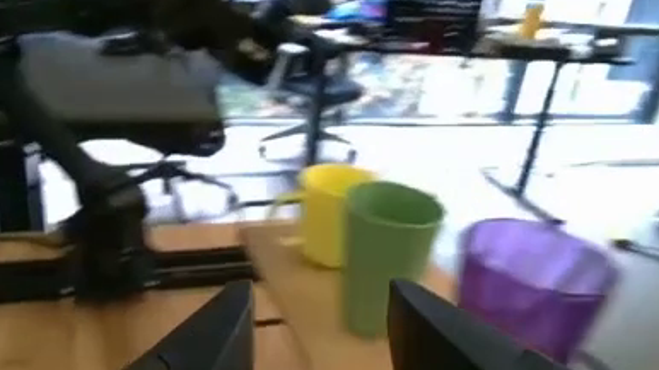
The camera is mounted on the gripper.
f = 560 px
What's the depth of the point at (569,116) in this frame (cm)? 523.5 cm
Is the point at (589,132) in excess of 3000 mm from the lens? yes
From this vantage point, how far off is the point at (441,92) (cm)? 451.2 cm
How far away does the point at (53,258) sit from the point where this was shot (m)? 0.770 m
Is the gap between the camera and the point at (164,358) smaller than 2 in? no
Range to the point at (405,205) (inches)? 19.8 in
